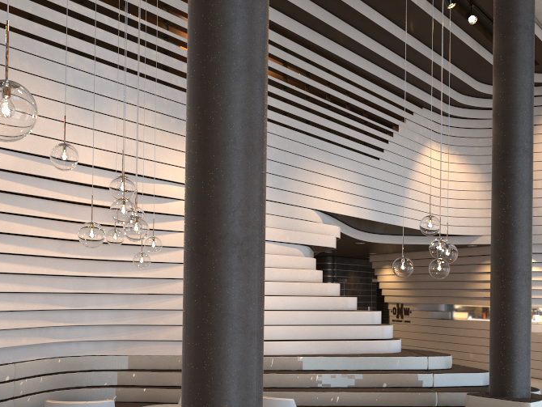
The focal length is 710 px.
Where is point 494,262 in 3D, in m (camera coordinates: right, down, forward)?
(2.13, 0.57, 6.84)

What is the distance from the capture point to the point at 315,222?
34.6 feet

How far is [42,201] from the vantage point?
22.2ft

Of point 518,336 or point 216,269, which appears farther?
point 518,336

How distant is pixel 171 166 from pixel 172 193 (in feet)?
1.00

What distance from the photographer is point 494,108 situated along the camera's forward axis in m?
7.05

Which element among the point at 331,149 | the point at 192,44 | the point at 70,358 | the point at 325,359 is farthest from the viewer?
the point at 331,149

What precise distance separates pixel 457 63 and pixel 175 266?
7.35 metres

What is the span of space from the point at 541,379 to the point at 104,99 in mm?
10818

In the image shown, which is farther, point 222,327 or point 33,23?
point 33,23

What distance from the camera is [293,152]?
397 inches

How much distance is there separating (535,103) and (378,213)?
4592 millimetres

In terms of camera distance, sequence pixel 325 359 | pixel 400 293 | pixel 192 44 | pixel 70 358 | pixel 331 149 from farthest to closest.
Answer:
pixel 400 293
pixel 331 149
pixel 325 359
pixel 70 358
pixel 192 44

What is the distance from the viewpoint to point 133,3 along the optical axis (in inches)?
307

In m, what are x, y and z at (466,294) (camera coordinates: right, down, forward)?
(4.40, 2.06, 16.06)

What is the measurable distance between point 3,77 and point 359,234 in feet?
28.4

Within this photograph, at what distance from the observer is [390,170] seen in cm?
1260

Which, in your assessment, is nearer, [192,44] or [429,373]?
[192,44]

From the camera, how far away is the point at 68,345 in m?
7.78

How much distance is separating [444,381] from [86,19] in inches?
223

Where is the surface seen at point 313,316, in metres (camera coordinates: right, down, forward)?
(0.53, 1.41, 8.82)

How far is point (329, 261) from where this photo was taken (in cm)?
1985

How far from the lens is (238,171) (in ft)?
10.4
